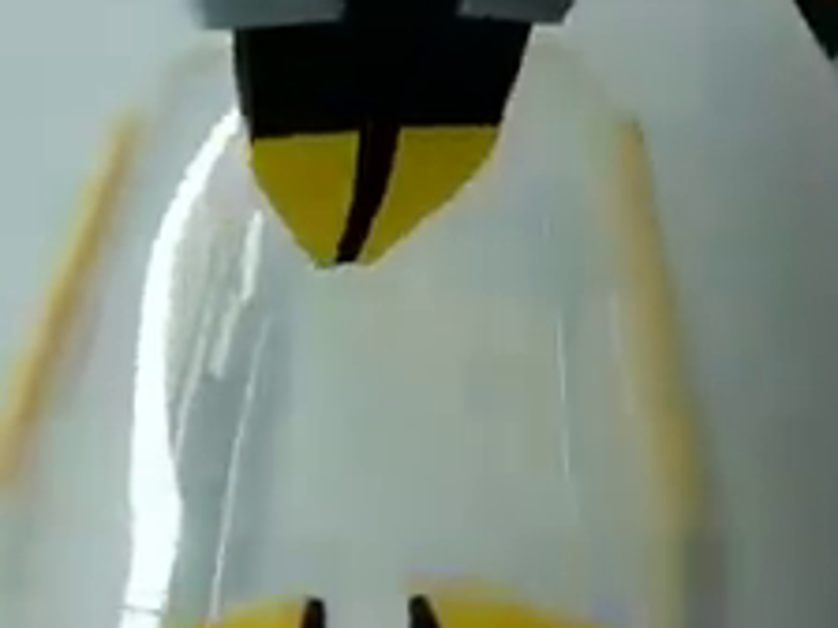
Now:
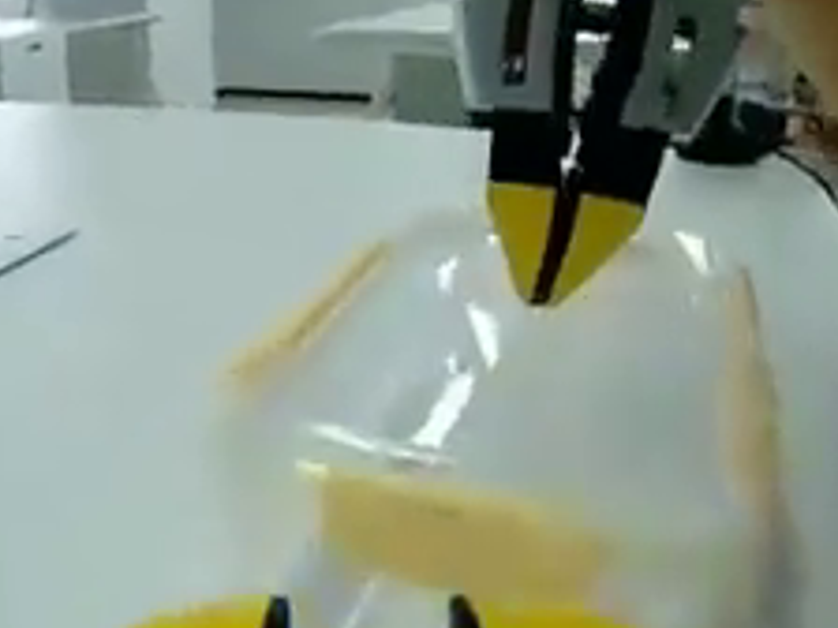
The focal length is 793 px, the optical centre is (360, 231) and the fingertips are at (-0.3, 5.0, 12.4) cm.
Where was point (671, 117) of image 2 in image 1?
out of view
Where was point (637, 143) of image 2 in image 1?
[486, 35]
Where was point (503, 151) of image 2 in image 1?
[266, 93]
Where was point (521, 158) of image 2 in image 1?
[299, 102]
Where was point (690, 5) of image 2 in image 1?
out of view
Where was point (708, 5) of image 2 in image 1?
out of view
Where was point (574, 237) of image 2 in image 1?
[392, 184]
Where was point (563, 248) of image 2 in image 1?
[375, 201]
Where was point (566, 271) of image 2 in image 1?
[384, 221]
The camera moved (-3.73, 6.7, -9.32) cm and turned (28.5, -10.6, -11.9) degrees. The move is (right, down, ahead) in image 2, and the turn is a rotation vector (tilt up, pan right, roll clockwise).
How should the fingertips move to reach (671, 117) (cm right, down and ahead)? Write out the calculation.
Match in image 1: out of view, so can't triangulate
Depth by eye: about 20.1 cm
Right of the camera: about 8.4 cm
Down from the camera: about -3.1 cm
From the fingertips = (right, down, depth) - fingertips = (8.4, -3.1, 20.1) - (-0.3, 5.0, 12.4) = (8.7, -8.1, 7.7) cm
Between the fingers? no
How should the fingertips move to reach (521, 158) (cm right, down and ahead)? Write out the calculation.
Match in image 1: (299, 102)
Lens distortion: small
Corrected for the turn = (299, 102) rotated by (-28.5, 10.6, 11.9) degrees = (435, 512)
Shift in y = 512 - 158 = 354 px
Pixels from centre = 512 - 231 = 281 px
Depth = (focal length * move down - pixels from centre * move ahead) / shift = (793 * 6.7 - 281 * (-9.32)) / 354 = (5313.1 - (-2618.92)) / 354 = 7932.02 / 354 = 22.4 cm
Right of the camera = (x - centre x) * depth / focal length = (521 - 360) * 22.4 / 793 = 4.5 cm
Down from the camera = (y - centre y) * depth / focal length = (158 - 231) * 22.4 / 793 = -2.1 cm
From the fingertips = (right, down, depth) - fingertips = (4.5, -2.1, 22.4) - (-0.3, 5.0, 12.4) = (4.8, -7.1, 10.0) cm
Between the fingers? no
